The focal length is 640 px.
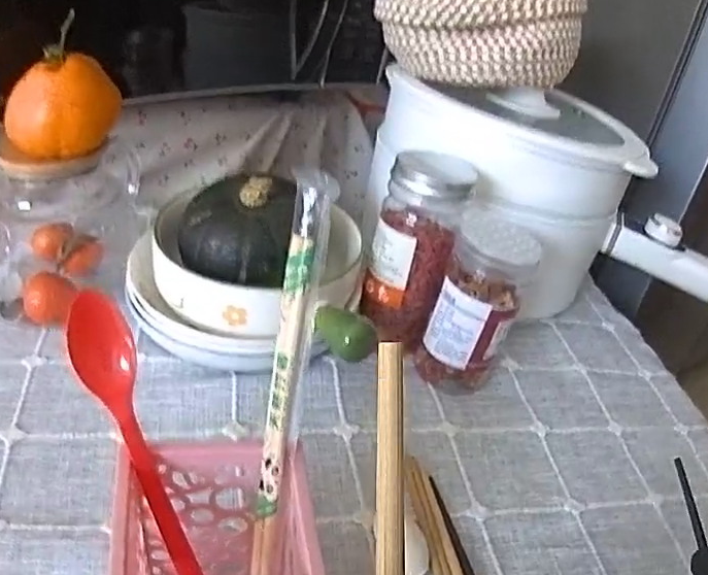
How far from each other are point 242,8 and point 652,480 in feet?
1.784

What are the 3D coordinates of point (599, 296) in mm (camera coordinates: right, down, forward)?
(256, 0, 635)

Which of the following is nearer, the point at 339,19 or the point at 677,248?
the point at 677,248

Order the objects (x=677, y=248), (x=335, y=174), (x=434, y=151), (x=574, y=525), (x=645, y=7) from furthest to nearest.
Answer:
1. (x=335, y=174)
2. (x=645, y=7)
3. (x=677, y=248)
4. (x=434, y=151)
5. (x=574, y=525)

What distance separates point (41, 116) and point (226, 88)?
26.0cm

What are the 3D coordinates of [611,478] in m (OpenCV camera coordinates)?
(0.184, 0.129, 0.409)

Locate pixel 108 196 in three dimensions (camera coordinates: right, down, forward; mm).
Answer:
(-186, -78, 462)

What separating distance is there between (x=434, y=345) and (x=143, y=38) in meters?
0.370

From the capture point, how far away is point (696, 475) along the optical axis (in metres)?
0.428

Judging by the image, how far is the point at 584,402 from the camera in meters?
0.478

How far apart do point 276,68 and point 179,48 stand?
11.1cm

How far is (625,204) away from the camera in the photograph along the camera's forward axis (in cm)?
68.3

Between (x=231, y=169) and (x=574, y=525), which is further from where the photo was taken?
(x=231, y=169)

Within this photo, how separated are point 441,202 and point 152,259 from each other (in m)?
0.207

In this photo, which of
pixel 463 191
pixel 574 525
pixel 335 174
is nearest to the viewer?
pixel 574 525

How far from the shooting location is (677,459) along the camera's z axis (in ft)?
1.430

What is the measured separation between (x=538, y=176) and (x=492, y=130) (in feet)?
0.161

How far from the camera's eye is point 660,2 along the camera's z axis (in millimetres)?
596

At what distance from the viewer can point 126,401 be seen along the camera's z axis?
23.3 centimetres

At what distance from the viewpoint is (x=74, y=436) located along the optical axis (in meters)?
0.353

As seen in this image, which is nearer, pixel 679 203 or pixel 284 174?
pixel 679 203

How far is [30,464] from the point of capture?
328mm

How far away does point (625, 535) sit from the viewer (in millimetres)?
365
